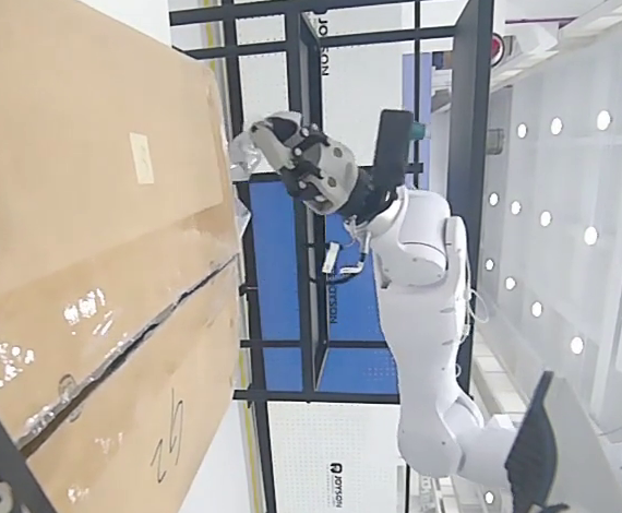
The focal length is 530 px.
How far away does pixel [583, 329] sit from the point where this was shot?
~5.194 metres.
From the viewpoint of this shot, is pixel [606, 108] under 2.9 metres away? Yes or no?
No.
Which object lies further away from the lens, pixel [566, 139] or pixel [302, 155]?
Pixel [566, 139].
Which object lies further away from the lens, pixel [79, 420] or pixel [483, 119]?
Pixel [483, 119].
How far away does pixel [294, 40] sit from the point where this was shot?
~1.053 metres.
